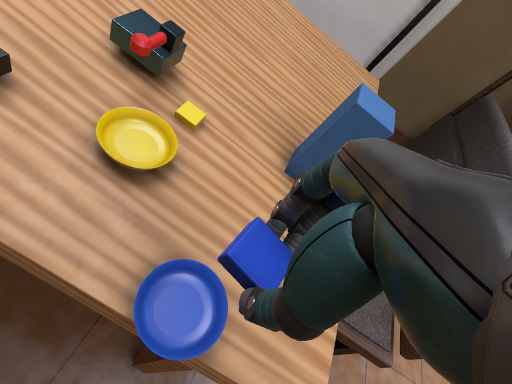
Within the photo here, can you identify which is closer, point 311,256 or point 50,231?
point 311,256

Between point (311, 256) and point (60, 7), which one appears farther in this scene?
point (60, 7)

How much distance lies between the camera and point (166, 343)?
0.291m

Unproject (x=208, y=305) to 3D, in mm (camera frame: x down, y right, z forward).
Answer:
(131, -55, 331)

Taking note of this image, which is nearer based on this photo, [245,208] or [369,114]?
[369,114]

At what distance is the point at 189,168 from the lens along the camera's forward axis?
422mm

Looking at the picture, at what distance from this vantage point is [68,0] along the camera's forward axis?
1.526 ft

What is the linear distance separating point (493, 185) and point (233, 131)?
467mm

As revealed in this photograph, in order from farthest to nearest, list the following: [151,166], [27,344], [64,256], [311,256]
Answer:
[27,344], [151,166], [64,256], [311,256]

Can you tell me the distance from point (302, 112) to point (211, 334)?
0.505m

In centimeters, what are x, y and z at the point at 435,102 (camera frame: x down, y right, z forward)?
(-78.4, 157.2, 251.2)

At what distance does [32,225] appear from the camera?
0.291 metres

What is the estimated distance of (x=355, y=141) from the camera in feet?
0.411

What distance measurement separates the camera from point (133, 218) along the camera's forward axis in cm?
34.6

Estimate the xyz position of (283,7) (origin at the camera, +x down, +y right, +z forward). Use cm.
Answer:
(-57.9, 8.6, 90.0)

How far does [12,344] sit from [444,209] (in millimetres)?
1074

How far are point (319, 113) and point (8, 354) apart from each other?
1020 millimetres

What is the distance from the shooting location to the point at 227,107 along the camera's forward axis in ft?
1.745

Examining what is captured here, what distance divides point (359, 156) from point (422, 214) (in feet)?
0.157

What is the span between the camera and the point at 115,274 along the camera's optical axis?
30.7 centimetres

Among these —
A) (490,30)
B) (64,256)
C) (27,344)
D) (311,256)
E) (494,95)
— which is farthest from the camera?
(494,95)

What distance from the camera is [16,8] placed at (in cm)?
40.8

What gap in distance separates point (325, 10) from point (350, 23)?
0.132 m
